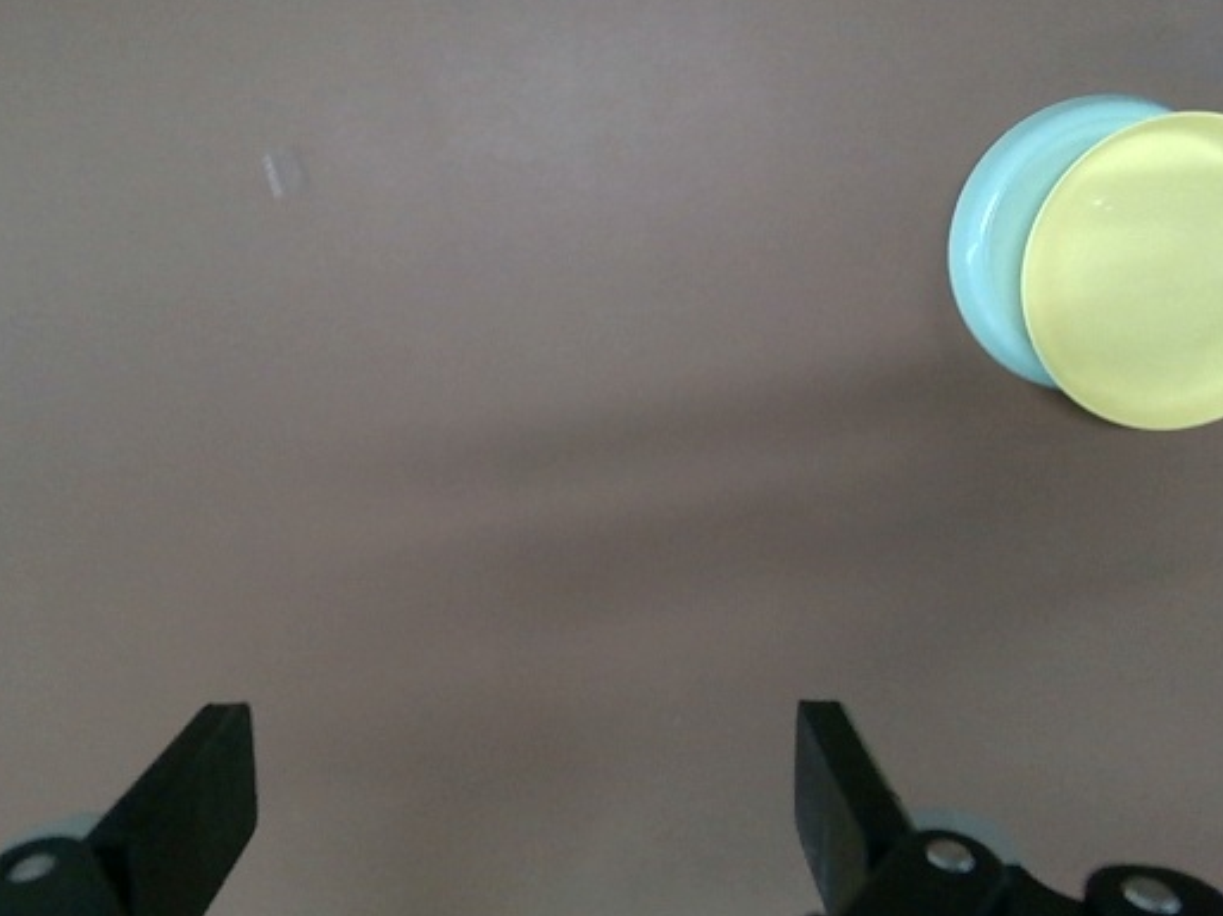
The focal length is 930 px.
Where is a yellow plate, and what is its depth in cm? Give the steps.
Location: (1164, 315)
Endpoints: (1157, 427), (1195, 113)
Apparent size = sqrt((1195 - 1157)**2 + (427 - 113)**2) = 316 px
Real size ~ 17.5 cm
Distance from the camera = focal length * real size / apparent size = 930 * 17.5 / 316 = 51.5 cm
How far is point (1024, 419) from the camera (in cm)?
58.4
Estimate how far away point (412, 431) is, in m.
0.602
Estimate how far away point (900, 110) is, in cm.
55.5
